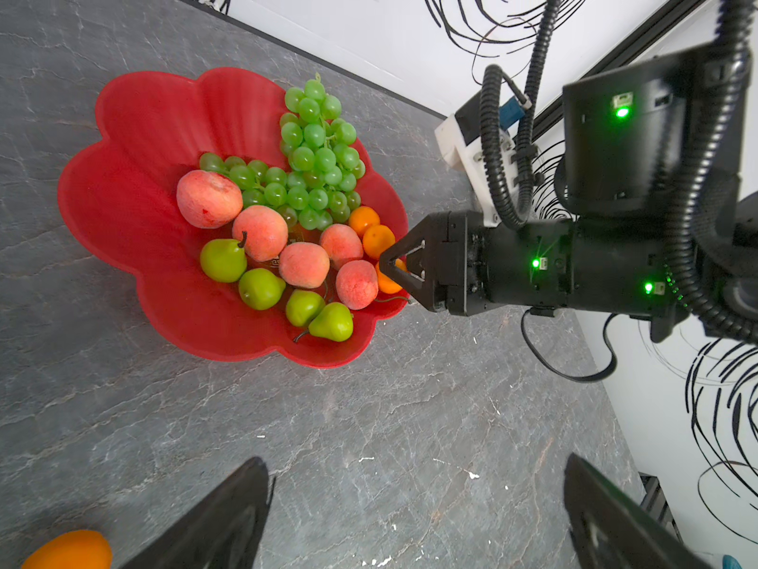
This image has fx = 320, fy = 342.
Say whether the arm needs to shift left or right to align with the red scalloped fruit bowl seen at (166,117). Left, I think.
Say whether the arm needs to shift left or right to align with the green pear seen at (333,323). Left, I think.
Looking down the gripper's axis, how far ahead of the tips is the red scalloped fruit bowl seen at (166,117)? Roughly 20.5 cm ahead of the tips.
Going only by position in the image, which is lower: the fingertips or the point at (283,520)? In the image, the point at (283,520) appears lower than the fingertips.
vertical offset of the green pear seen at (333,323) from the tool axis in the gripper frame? You'd move 4.9 cm down.
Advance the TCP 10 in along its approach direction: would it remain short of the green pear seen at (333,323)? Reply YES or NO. NO
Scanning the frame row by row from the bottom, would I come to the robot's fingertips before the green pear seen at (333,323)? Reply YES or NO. YES.
